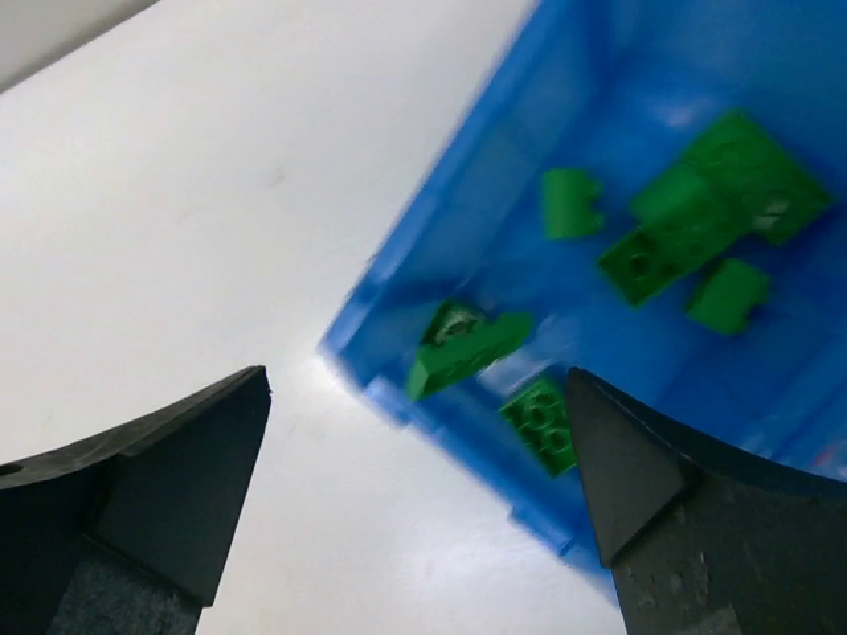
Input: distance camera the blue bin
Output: 26.8 centimetres
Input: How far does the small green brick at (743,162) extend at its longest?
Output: 6.3 centimetres
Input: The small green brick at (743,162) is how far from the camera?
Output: 24.2 centimetres
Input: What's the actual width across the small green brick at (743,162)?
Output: 3.4 centimetres
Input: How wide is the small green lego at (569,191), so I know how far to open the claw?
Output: 2.5 centimetres
